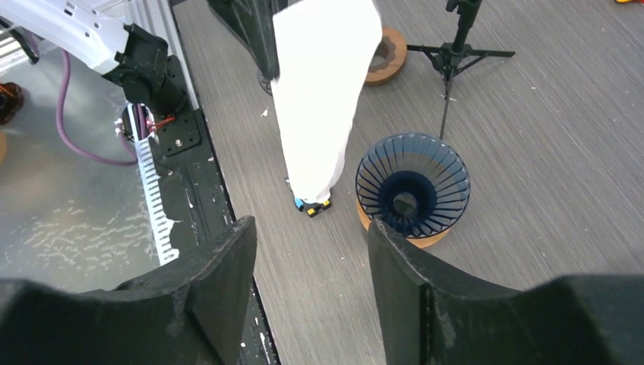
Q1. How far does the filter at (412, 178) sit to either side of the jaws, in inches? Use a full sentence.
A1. The arm's lateral step to align the jaws with the filter at (412, 178) is 4 inches right.

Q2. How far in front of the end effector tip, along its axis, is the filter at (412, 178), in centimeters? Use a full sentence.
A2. The forward offset of the filter at (412, 178) from the gripper's fingertips along the gripper's axis is 14 centimeters.

